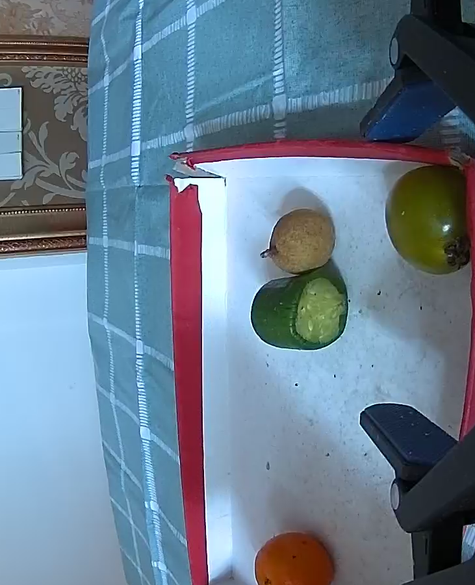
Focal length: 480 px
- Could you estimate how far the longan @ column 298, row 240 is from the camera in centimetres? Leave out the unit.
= 20.3
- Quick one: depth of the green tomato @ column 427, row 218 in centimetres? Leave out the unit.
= 13.7
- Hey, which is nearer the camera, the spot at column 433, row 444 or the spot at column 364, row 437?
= spot at column 433, row 444
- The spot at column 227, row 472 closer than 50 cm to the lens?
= yes
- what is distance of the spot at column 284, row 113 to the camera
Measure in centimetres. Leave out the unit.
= 23.6
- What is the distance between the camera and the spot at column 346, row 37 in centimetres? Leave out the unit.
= 19.4
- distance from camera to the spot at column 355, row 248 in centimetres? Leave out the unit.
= 20.4
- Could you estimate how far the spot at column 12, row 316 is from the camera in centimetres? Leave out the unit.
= 78.3
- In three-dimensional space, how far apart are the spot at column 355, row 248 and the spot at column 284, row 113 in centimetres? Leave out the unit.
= 8.4
